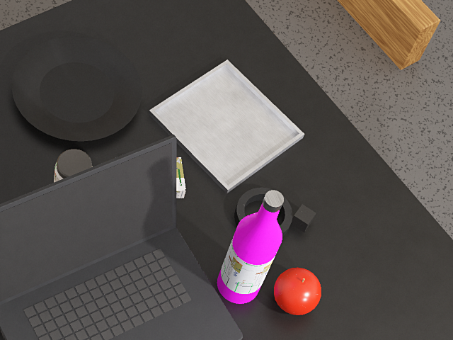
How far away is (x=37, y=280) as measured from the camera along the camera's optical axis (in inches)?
70.81

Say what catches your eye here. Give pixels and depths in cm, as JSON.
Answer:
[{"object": "bottle", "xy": [251, 251], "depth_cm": 172.1}, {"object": "tray", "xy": [226, 125], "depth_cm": 207.1}]

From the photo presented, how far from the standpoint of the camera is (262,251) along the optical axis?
5.643ft

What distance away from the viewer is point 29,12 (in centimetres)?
318.7

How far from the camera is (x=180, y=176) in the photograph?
77.19 inches

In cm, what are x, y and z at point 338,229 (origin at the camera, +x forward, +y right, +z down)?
(199.5, 20.8, 11.0)

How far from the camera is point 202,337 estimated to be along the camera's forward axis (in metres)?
1.820

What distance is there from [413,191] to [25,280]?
5.171 ft

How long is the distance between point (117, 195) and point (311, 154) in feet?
1.513

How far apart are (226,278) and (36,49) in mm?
600

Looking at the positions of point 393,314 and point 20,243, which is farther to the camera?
point 393,314

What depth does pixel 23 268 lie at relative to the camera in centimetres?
176.1

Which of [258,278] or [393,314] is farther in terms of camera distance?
[393,314]

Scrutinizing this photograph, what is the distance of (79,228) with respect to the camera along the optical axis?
1.777 m

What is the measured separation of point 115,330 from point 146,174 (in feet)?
0.873

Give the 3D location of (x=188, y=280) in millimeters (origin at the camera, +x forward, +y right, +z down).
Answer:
(1871, -66, 193)

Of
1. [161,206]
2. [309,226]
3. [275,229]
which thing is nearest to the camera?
[275,229]

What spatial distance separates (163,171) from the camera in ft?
5.925
